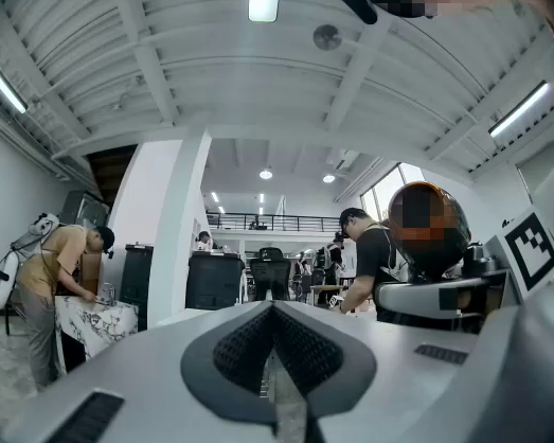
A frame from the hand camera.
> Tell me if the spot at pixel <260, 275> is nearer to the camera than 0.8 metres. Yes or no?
no
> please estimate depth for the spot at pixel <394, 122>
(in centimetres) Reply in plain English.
From where the picture was taken, the spot at pixel <394, 122> is about 172.8 centimetres away.
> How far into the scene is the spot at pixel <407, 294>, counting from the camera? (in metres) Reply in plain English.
The spot at pixel <407, 294> is at a depth of 0.123 metres.
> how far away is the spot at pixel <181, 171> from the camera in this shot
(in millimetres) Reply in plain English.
From where the picture was taken, the spot at pixel <181, 171> is about 1327 millimetres away.
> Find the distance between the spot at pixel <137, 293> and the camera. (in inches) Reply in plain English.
The camera is separated from the spot at pixel <137, 293> by 48.2 inches.
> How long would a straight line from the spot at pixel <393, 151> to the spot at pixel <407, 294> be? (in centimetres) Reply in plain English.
The spot at pixel <393, 151> and the spot at pixel <407, 294> sit about 265.6 centimetres from each other.
